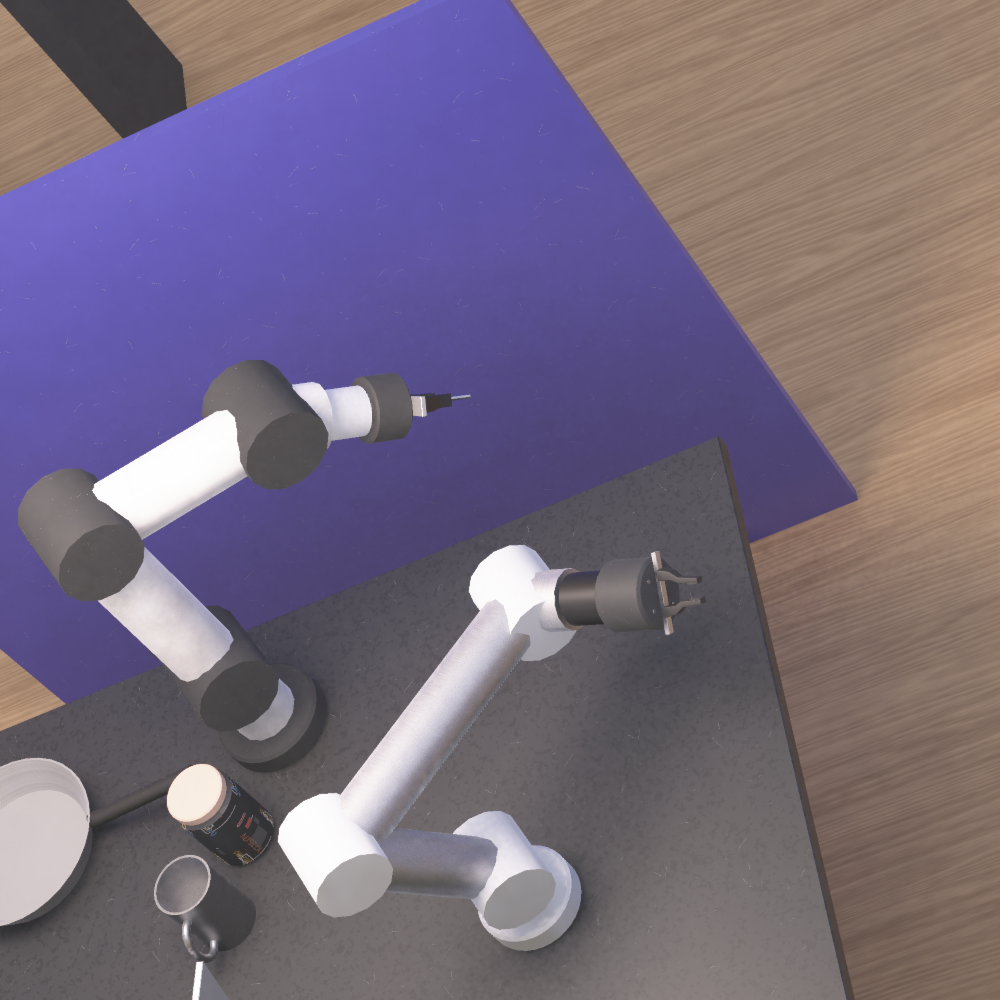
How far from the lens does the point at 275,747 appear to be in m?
3.971

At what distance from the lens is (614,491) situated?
398.3 cm

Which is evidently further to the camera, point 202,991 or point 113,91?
point 113,91

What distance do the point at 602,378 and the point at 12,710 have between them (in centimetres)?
136.1

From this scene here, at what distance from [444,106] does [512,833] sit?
35.33 inches

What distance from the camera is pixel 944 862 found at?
424.1cm

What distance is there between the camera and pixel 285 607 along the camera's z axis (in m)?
4.628

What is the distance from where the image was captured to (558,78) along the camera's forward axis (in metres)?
3.848

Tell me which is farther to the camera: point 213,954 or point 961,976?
point 961,976

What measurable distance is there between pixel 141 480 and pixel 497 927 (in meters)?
0.660

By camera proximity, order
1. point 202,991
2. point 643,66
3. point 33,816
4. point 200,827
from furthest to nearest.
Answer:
point 643,66, point 33,816, point 200,827, point 202,991

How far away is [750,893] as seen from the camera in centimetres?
359.2

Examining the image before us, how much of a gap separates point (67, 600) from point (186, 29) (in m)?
1.654

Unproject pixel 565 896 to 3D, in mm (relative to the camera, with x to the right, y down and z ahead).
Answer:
(76, 460, 3660)

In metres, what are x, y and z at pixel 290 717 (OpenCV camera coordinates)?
(-0.264, 0.274, 3.985)

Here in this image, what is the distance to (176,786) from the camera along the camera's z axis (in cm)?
388.3

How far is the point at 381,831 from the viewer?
11.437 ft

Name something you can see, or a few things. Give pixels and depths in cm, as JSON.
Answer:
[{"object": "jar", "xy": [220, 814], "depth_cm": 385.3}]
